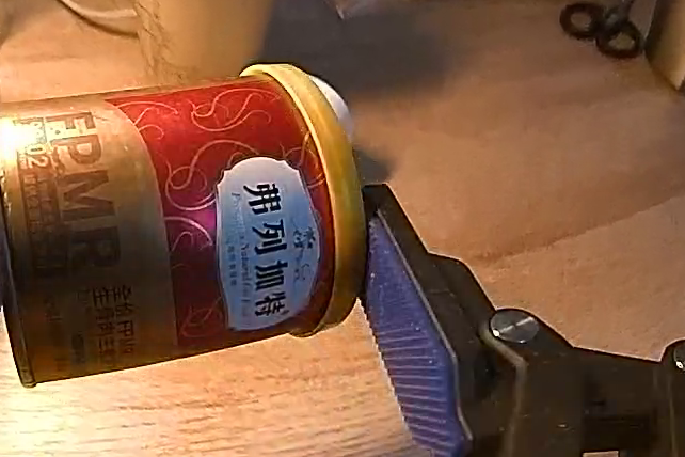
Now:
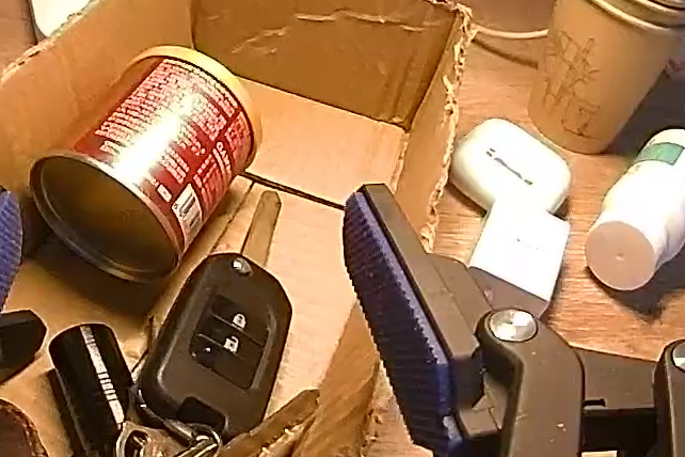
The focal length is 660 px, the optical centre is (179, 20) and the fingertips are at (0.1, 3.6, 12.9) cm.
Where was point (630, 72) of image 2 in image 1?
[214, 26]
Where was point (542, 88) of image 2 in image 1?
[143, 60]
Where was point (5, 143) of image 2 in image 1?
out of view
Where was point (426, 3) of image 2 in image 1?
out of view
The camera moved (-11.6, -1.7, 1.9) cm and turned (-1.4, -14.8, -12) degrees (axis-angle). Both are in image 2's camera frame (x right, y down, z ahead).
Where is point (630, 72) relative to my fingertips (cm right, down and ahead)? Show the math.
Same point in image 1: (214, 26)
Lens distortion: too large to triangulate
Depth by eye ≈ 24.0 cm
Right of the camera ≈ 19.8 cm
Down from the camera ≈ 2.2 cm
Offset = (right, down, depth) - fingertips = (19.8, 2.2, 24.0) - (0.1, 3.6, 12.9) = (19.7, -1.4, 11.1) cm
Between the fingers? no
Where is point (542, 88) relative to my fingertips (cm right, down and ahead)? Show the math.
Same point in image 1: (143, 60)
Lens distortion: too large to triangulate
Depth by eye ≈ 28.3 cm
Right of the camera ≈ 17.5 cm
Down from the camera ≈ 3.2 cm
Offset = (right, down, depth) - fingertips = (17.5, 3.2, 28.3) - (0.1, 3.6, 12.9) = (17.4, -0.4, 15.4) cm
Between the fingers? no
